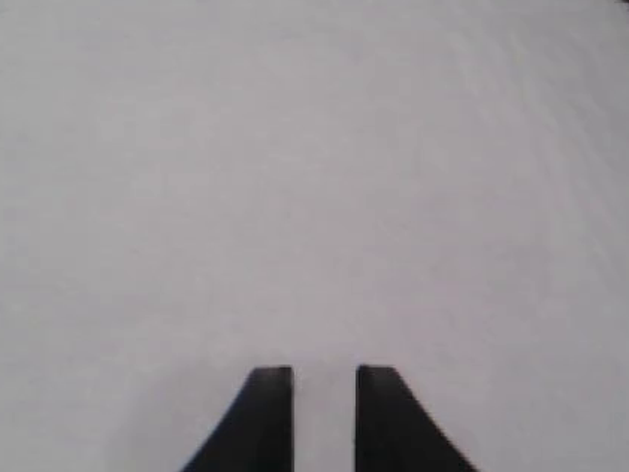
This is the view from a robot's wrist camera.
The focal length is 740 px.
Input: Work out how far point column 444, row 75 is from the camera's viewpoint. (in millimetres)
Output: Roughly 277 millimetres from the viewpoint.
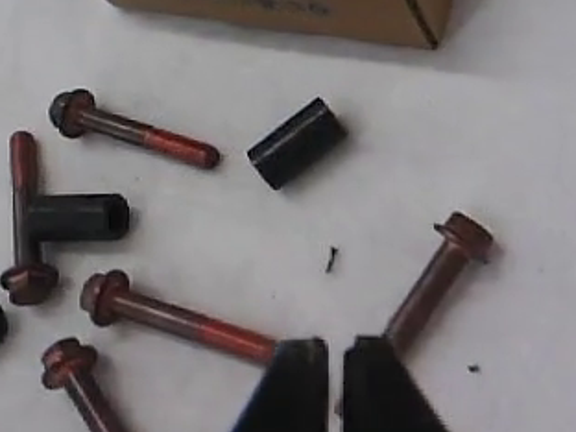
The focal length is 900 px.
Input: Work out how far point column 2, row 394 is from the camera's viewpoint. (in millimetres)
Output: Roughly 349 millimetres from the viewpoint.
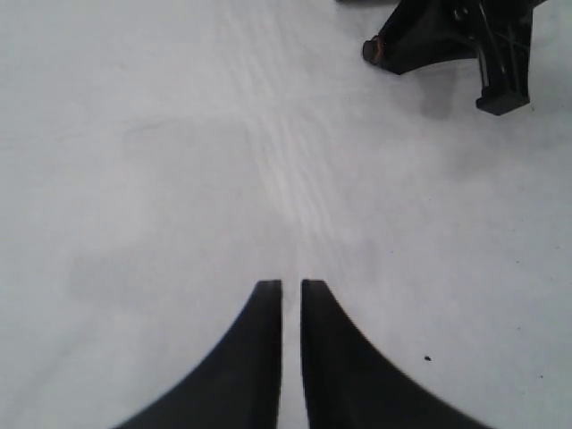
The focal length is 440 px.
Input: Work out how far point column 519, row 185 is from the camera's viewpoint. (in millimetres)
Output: Roughly 314 millimetres from the viewpoint.
